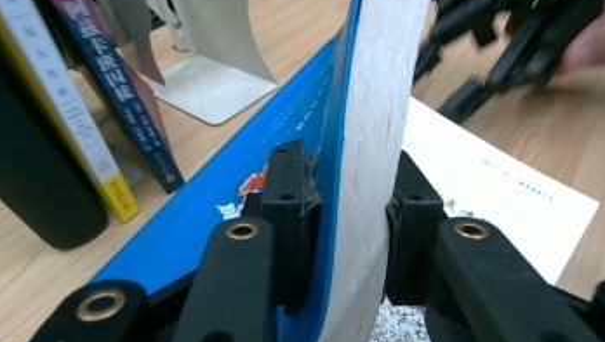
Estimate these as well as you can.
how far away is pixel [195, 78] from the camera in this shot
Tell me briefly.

It's roughly 410 mm from the lens.

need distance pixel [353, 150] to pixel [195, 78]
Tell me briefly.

Roughly 362 mm in a straight line.

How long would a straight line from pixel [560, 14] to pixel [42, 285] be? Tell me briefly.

About 357 mm.

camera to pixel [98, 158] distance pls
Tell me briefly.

The depth is 232 mm.

